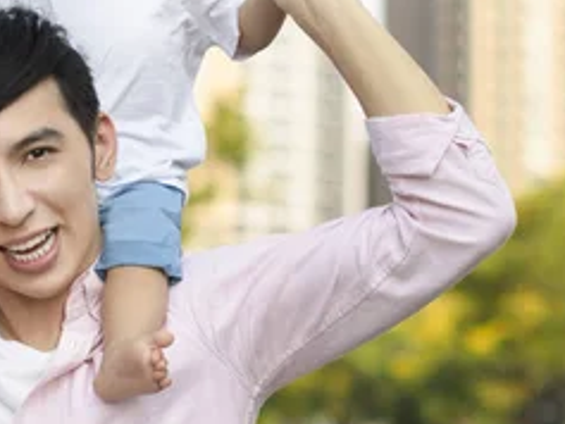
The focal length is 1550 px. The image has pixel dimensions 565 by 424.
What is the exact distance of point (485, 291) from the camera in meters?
25.5

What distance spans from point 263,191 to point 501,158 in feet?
181

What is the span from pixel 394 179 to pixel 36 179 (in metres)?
0.43

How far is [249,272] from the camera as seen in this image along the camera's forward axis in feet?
6.27

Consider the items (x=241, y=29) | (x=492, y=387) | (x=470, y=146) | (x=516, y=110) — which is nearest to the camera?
(x=470, y=146)

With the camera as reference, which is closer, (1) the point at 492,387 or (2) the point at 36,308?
(2) the point at 36,308

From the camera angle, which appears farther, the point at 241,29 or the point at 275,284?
the point at 241,29

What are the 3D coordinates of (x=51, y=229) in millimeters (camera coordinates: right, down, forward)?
(-281, 22, 1871)

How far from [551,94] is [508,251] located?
5068cm

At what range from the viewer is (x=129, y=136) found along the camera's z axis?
2.13m

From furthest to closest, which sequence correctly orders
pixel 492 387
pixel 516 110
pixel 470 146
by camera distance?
1. pixel 516 110
2. pixel 492 387
3. pixel 470 146

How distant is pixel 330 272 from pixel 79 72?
0.41m

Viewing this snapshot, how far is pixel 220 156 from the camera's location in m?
16.3

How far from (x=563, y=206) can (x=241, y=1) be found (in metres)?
24.6

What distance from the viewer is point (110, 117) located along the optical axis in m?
2.09

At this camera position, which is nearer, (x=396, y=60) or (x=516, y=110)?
(x=396, y=60)

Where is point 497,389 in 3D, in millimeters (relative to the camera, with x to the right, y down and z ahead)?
(3455, 2860, 25294)

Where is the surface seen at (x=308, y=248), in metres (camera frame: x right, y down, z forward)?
(0.03, 0.04, 1.89)

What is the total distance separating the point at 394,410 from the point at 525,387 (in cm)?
660

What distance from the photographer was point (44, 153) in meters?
1.88

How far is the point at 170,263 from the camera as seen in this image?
6.34 feet

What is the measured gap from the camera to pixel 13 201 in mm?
1809

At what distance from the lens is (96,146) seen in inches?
79.5
